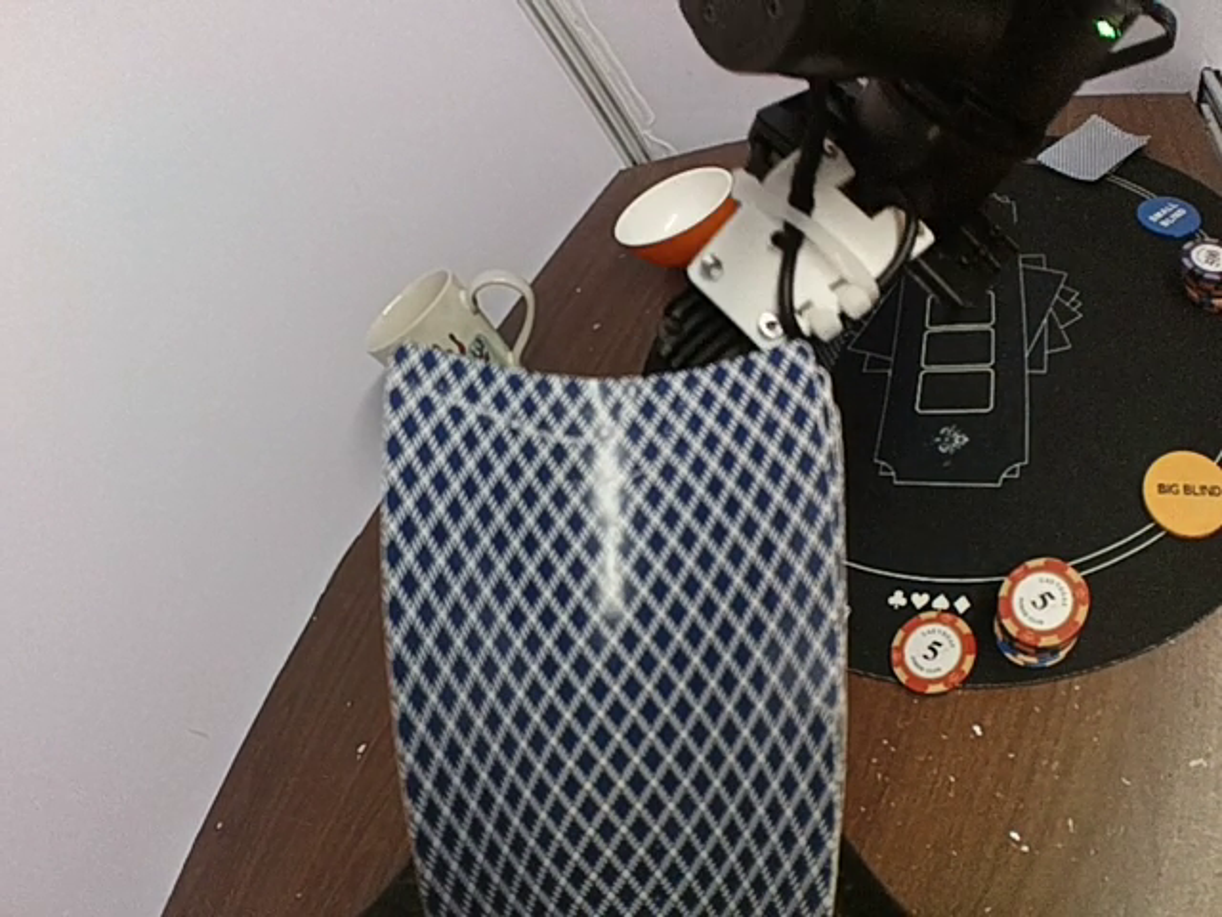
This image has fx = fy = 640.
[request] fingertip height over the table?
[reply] 19.7 cm
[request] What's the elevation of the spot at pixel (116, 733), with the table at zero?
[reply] 11.1 cm
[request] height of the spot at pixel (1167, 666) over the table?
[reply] 0.0 cm
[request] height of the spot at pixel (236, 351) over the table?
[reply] 20.1 cm
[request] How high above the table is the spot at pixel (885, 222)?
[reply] 17.8 cm
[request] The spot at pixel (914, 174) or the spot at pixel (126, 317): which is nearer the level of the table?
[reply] the spot at pixel (914, 174)
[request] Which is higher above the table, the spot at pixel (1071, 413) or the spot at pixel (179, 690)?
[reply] the spot at pixel (179, 690)
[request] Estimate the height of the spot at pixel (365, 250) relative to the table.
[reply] 16.7 cm
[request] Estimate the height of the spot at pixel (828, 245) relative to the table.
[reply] 18.6 cm
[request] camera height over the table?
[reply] 28.9 cm
